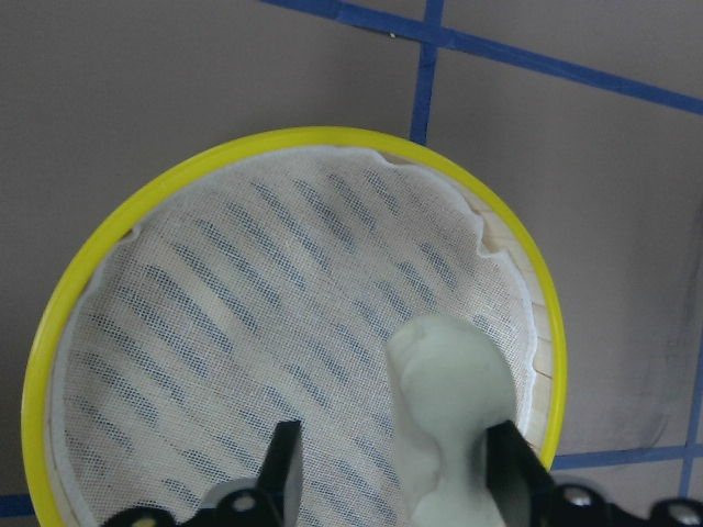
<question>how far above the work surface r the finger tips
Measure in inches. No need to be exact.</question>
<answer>4 inches</answer>
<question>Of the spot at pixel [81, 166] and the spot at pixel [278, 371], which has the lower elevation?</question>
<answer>the spot at pixel [81, 166]</answer>
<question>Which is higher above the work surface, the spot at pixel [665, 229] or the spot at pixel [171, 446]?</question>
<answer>the spot at pixel [171, 446]</answer>
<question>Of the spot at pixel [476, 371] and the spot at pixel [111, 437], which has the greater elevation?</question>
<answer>the spot at pixel [476, 371]</answer>
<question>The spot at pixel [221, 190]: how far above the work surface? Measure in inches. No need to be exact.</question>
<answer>1 inch</answer>
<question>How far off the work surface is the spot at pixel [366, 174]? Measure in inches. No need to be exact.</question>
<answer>1 inch</answer>
